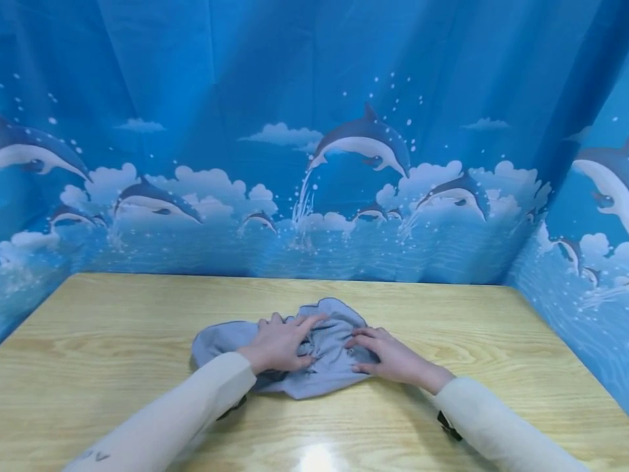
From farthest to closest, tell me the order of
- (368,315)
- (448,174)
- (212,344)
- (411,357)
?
(368,315)
(448,174)
(212,344)
(411,357)

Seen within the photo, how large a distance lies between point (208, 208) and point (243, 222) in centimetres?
7.3

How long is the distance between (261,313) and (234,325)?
0.081 meters

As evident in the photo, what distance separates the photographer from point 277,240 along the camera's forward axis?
2.101 ft

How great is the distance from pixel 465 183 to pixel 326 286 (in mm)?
374

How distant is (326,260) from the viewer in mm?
673

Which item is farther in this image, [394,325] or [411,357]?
[394,325]

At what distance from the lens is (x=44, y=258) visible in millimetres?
570

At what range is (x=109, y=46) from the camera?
0.439 metres

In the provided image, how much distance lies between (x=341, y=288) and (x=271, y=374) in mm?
273

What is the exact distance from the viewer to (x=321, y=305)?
23.14 inches

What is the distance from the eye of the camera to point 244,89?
0.476 metres

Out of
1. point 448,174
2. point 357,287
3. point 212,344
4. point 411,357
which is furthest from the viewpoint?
point 357,287

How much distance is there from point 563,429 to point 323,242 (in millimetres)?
501

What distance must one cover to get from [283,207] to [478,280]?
51.1cm

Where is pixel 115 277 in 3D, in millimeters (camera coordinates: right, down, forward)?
(-419, 98, 664)

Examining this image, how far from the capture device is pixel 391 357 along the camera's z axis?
45.9 centimetres

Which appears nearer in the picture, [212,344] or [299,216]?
[212,344]

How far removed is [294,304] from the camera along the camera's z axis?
62.5 centimetres

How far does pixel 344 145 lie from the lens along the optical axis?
1.706 ft

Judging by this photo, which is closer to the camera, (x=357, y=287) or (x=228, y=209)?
(x=228, y=209)

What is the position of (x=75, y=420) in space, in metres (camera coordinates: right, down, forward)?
(-0.314, 0.268, 0.415)

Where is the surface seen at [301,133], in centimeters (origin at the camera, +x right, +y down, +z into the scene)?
(-2.2, -18.9, 51.9)
